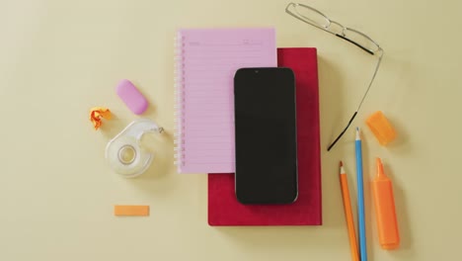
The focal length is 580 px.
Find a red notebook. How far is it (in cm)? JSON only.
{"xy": [305, 152], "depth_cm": 68.9}
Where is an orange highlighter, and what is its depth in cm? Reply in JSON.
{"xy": [385, 210], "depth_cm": 67.9}
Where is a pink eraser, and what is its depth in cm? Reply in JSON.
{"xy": [131, 97], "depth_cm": 71.3}
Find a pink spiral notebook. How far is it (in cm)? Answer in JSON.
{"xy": [212, 92], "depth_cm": 69.6}
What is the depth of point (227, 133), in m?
0.690
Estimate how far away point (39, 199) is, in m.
0.710
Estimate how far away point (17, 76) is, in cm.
73.1
